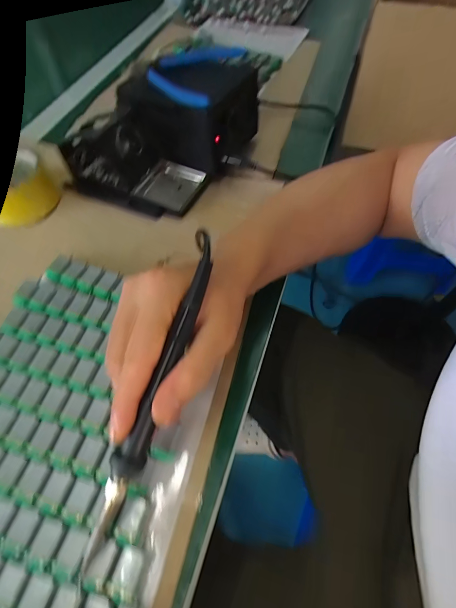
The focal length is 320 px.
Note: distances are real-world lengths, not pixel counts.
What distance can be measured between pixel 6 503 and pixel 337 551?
320mm

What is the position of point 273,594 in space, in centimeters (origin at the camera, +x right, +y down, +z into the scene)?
(4.7, 29.7, 32.9)

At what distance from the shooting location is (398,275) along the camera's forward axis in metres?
1.078

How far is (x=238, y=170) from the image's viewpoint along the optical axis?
1.260ft

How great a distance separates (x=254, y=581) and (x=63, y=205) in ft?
1.559

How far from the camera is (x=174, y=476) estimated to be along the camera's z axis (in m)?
0.243

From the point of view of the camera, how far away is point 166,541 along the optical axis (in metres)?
0.223

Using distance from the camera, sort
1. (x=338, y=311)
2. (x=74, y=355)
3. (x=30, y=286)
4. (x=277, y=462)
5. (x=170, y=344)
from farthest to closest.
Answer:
(x=338, y=311)
(x=277, y=462)
(x=30, y=286)
(x=74, y=355)
(x=170, y=344)

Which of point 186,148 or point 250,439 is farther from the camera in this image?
point 250,439

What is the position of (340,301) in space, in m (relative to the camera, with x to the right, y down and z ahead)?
(0.417, -0.010, 1.194)

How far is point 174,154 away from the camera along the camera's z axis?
0.399 m

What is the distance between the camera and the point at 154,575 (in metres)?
0.212

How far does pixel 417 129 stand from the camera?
718 millimetres

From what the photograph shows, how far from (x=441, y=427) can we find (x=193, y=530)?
0.225 metres

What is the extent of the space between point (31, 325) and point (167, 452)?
172 mm

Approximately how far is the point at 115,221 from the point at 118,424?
0.259 m

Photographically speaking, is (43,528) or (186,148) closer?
(43,528)

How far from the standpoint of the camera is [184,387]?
0.630 feet

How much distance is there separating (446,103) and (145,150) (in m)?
0.645

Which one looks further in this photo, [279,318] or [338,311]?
[338,311]

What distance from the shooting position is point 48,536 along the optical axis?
0.707 feet

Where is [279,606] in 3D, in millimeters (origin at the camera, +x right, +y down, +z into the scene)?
(52, 301, 321)

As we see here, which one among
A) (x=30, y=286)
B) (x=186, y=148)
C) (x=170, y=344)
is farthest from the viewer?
(x=186, y=148)
